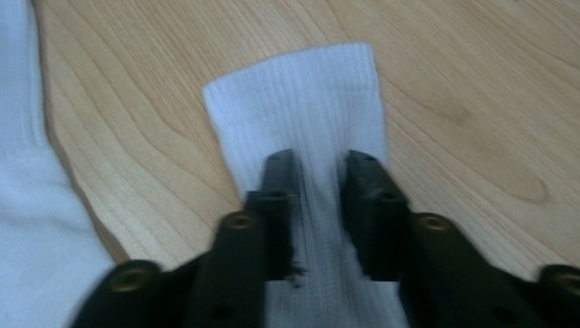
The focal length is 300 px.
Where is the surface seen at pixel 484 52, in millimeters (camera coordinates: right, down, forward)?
(88, -50, 133)

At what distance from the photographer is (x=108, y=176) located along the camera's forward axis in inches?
4.54

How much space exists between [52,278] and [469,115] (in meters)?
0.17

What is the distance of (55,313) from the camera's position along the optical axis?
0.10 metres

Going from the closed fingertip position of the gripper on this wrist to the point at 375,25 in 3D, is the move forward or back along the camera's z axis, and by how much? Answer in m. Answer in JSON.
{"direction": "forward", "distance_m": 0.024}

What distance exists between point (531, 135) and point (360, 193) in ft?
0.31

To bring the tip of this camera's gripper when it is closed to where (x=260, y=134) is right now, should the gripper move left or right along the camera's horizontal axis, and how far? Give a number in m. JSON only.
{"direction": "left", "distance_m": 0.019}

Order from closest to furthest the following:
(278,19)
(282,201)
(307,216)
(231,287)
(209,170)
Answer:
(231,287) → (282,201) → (307,216) → (209,170) → (278,19)

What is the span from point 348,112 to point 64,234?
0.11m

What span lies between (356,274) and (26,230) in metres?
0.12

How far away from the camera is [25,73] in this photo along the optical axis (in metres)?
0.12

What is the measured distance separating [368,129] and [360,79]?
19 millimetres

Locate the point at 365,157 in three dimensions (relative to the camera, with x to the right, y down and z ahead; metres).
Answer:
(0.024, -0.002, 0.093)

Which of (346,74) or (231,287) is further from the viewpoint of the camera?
(346,74)

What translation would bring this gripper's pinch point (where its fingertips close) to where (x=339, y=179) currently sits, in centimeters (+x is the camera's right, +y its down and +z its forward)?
(0.8, -0.1, -1.6)

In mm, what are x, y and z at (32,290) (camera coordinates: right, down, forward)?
(-87, 43, 100)

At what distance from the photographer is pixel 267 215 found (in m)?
0.07

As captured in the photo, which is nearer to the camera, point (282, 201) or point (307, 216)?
point (282, 201)

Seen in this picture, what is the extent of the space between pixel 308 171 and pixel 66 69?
11.6cm

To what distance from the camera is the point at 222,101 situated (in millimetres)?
106

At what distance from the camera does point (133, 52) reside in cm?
13.1

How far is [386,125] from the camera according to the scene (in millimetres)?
117

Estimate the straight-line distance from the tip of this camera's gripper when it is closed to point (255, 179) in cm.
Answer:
2.5

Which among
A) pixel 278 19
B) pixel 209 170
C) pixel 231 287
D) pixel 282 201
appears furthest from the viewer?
pixel 278 19

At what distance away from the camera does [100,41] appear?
0.13 meters

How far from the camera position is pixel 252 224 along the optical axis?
0.07 metres

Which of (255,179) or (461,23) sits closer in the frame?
(255,179)
